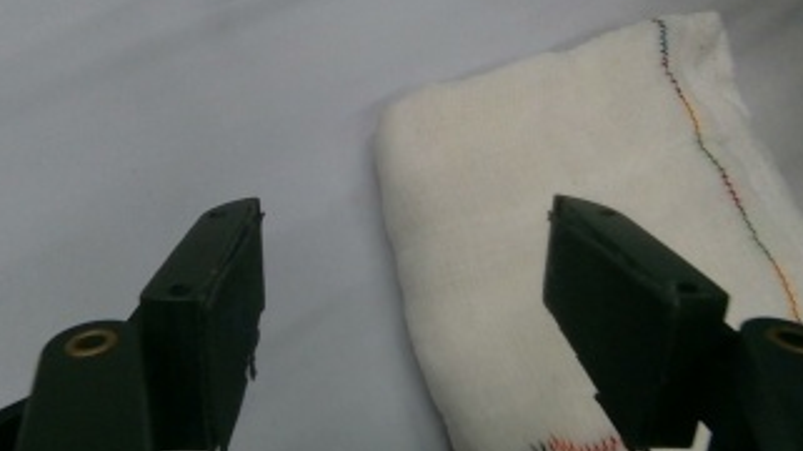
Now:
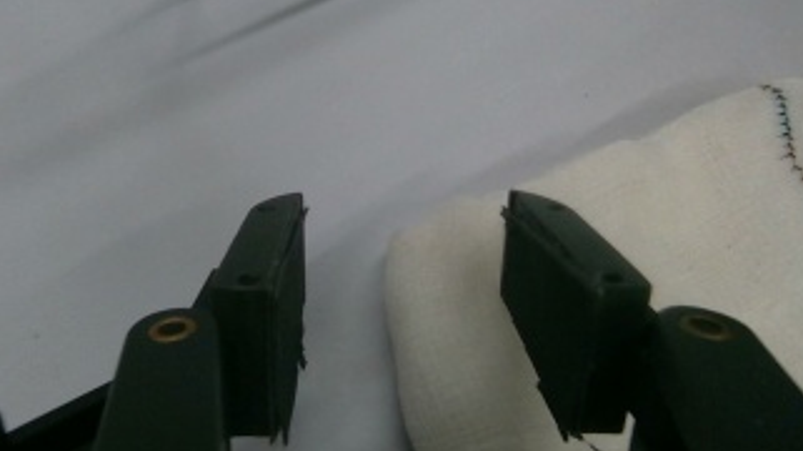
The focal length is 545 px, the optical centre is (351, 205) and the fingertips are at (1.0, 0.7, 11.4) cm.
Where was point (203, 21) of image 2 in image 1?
out of view
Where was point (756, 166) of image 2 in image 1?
[640, 72]
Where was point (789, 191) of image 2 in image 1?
[667, 92]
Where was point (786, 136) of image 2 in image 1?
[663, 52]
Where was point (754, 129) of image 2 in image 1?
[641, 47]
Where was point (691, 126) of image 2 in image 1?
[598, 45]
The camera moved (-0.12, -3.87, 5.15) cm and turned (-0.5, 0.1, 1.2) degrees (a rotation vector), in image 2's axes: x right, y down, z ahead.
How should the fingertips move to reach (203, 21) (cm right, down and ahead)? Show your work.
Match in image 1: out of view, so can't triangulate
Depth by eye: about 15.7 cm
Right of the camera = (x - centre x) * depth / focal length = (203 - 351) * 15.7 / 545 = -4.3 cm
Down from the camera = (y - centre y) * depth / focal length = (21 - 205) * 15.7 / 545 = -5.3 cm
Offset = (right, down, depth) - fingertips = (-4.3, -5.3, 15.7) - (1.0, 0.7, 11.4) = (-5.3, -6.0, 4.3) cm
Between the fingers? no
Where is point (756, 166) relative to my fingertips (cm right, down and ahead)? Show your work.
Match in image 1: (640, 72)
Lens distortion: small
Without the rotation = (640, 72) rotated by (0.5, -0.1, -1.2) degrees = (637, 61)
Disparity in x = 637 - 756 = -119 px
Pixels from centre = 637 - 351 = 286 px
Depth = (focal length * move right - pixels from centre * move ahead) / disparity = (545 * (-0.12) - 286 * 5.15) / (-119) = (-65.4 - 1472.9) / (-119) = -1538.3 / (-119) = 12.9 cm
Right of the camera = (x - centre x) * depth / focal length = (756 - 351) * 12.9 / 545 = 9.6 cm
Down from the camera = (y - centre y) * depth / focal length = (166 - 205) * 12.9 / 545 = -0.9 cm
Offset = (right, down, depth) - fingertips = (9.6, -0.9, 12.9) - (1.0, 0.7, 11.4) = (8.6, -1.6, 1.5) cm
Between the fingers? no
